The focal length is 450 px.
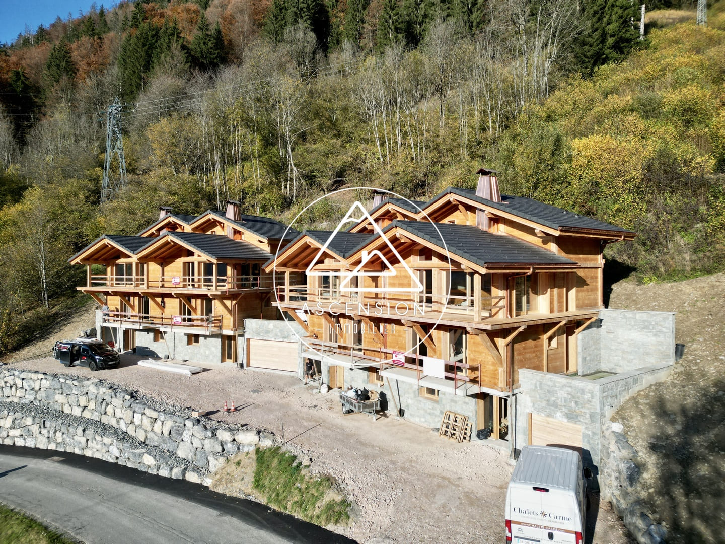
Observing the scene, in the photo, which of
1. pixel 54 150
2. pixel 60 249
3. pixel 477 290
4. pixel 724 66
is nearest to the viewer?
pixel 477 290

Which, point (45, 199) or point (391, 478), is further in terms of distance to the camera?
point (45, 199)

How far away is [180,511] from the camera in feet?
51.9

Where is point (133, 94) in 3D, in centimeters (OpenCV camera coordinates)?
(-3140, -2430, 6219)

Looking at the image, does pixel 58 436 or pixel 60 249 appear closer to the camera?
pixel 58 436

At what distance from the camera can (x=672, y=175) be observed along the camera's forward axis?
2434 cm

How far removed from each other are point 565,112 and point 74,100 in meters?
64.4

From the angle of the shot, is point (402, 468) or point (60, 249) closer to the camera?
point (402, 468)

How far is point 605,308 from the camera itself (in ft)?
66.6

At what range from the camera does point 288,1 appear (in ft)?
197

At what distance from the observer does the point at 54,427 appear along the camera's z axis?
2395 cm

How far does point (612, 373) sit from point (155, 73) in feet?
209

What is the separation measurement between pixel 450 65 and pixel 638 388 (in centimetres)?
3393

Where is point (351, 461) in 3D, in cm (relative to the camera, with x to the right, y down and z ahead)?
(-38, 657, 1579)

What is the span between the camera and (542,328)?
1698cm

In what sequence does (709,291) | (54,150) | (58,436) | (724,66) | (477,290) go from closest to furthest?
(477,290) < (709,291) < (58,436) < (724,66) < (54,150)

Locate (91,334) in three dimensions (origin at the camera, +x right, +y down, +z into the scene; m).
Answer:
(-20.33, 4.66, 34.06)

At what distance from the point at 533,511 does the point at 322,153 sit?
37361 millimetres

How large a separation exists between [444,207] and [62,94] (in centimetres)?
6828

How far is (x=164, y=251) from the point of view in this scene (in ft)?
96.5

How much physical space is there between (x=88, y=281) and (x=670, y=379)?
111ft

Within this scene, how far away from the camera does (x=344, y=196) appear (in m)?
41.7

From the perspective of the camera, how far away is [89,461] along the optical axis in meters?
21.6
